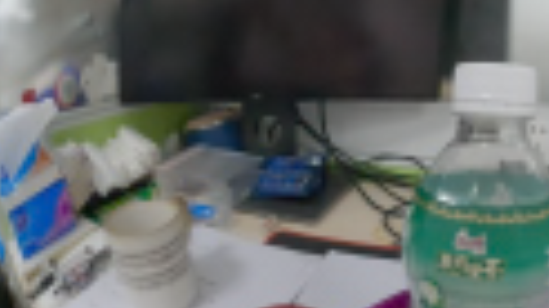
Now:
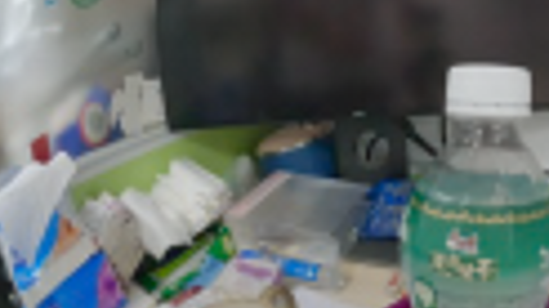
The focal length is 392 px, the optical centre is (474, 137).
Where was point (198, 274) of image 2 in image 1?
[129, 209]
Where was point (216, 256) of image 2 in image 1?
[143, 199]
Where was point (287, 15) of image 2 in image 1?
[214, 17]
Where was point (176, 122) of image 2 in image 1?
[127, 96]
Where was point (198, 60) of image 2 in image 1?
[148, 47]
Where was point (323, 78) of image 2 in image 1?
[235, 67]
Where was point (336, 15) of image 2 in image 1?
[248, 19]
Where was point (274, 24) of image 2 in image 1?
[204, 24]
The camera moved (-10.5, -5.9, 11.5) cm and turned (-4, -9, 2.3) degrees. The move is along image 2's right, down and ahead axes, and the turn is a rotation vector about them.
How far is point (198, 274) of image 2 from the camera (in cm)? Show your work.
In image 1: (129, 209)
Lens distortion: too large to triangulate
Depth ~ 32.8 cm
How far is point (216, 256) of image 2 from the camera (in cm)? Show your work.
In image 1: (143, 199)
Lens distortion: too large to triangulate
Depth ~ 36.4 cm
